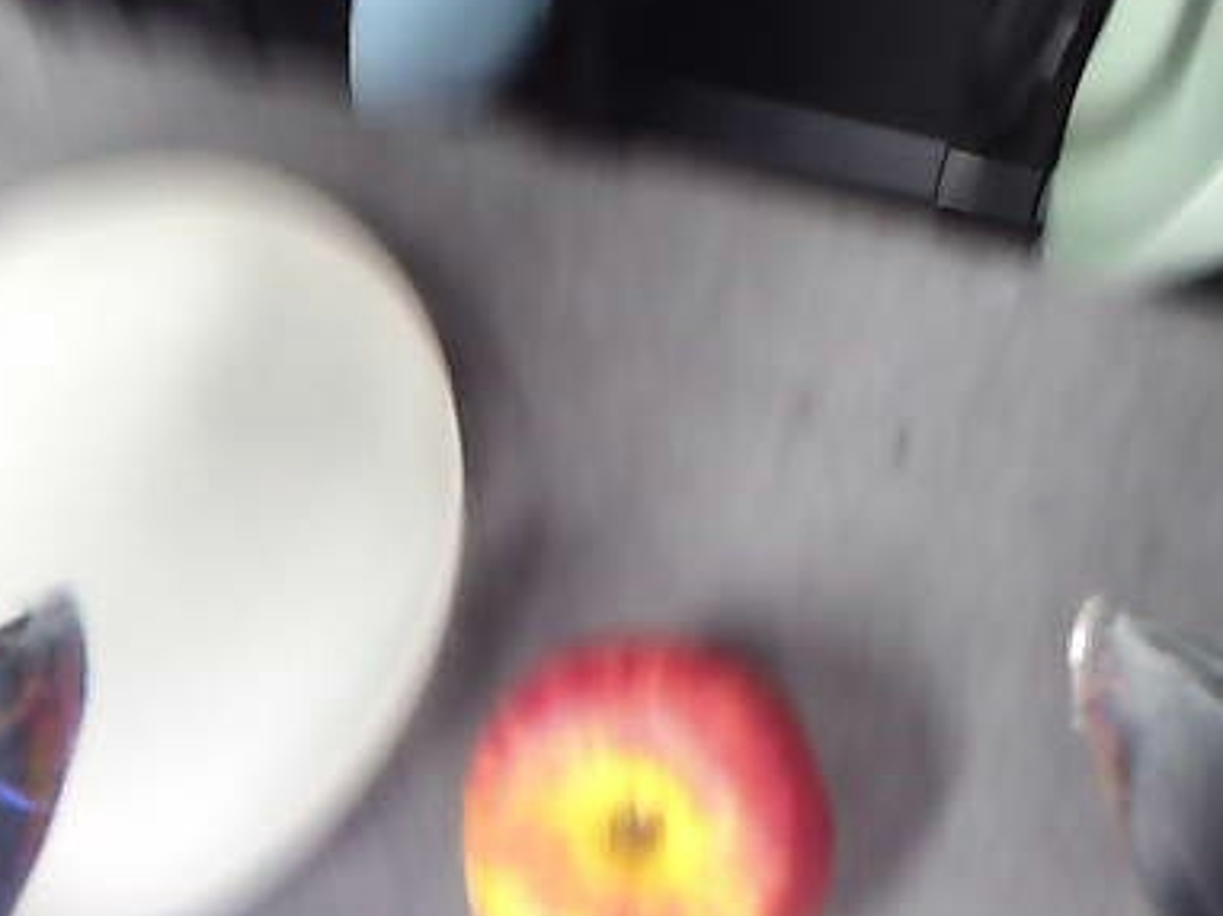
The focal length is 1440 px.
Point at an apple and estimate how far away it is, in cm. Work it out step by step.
Pixel: (648, 805)
Edges: (465, 829), (830, 829)
Span in pixels = 830 - 465 = 365 px
Actual span ≈ 6.8 cm
Distance = focal length · actual span / span in pixels = 1440 · 6.8 / 365 = 26.8 cm
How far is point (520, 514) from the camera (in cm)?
35.7
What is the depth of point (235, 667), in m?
0.35
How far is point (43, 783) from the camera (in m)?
0.12
